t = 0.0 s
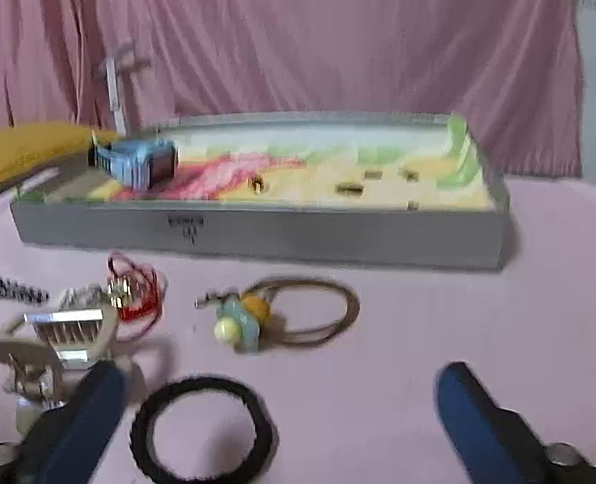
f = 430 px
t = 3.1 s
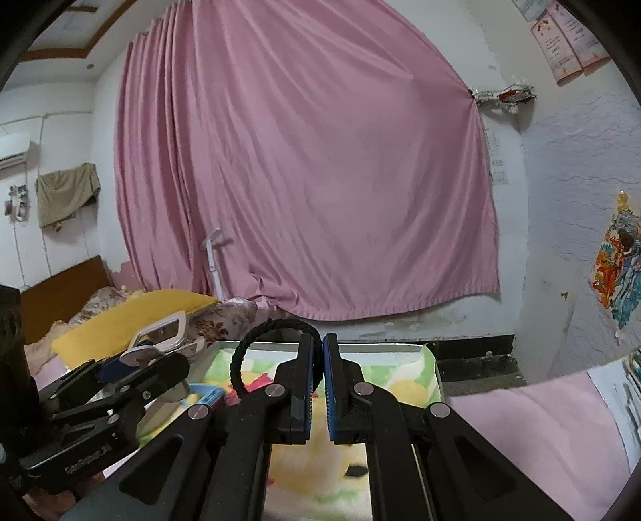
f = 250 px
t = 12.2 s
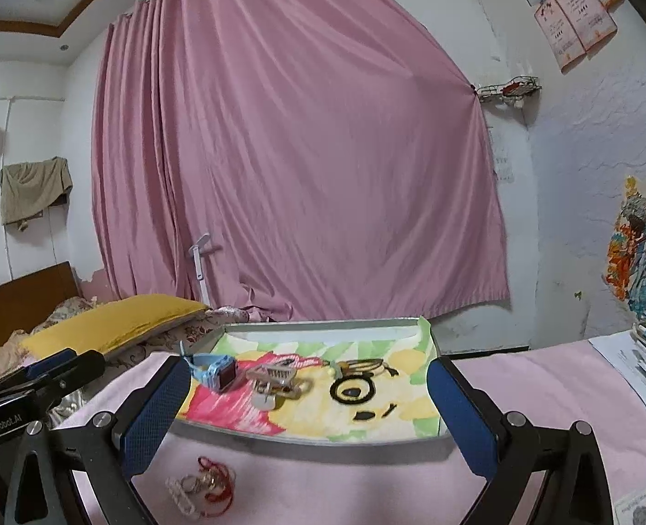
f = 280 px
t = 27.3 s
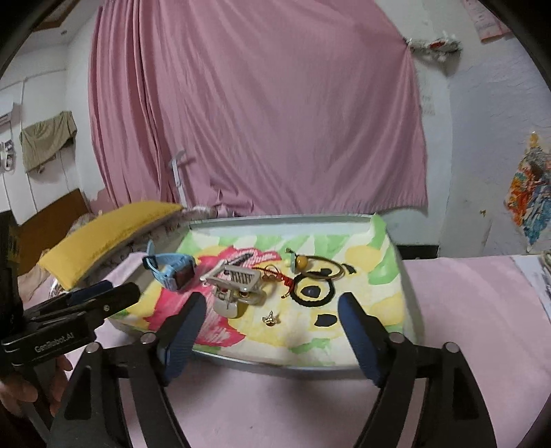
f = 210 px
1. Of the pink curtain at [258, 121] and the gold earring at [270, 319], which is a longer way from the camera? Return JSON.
{"answer": "pink curtain"}
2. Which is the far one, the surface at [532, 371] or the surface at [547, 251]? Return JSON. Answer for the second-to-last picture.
{"answer": "surface at [547, 251]"}
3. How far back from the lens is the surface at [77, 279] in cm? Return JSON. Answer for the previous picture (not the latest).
{"answer_cm": 189.6}
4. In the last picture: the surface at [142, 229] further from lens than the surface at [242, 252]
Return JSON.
{"answer": true}
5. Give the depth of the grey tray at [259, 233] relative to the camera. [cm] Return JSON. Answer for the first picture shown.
{"answer_cm": 23.9}
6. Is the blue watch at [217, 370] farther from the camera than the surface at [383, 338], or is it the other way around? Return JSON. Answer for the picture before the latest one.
{"answer": "surface at [383, 338]"}
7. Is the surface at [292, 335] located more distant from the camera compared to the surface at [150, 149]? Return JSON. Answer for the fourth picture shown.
{"answer": false}
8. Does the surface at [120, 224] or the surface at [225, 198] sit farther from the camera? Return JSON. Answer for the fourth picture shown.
{"answer": "surface at [225, 198]"}
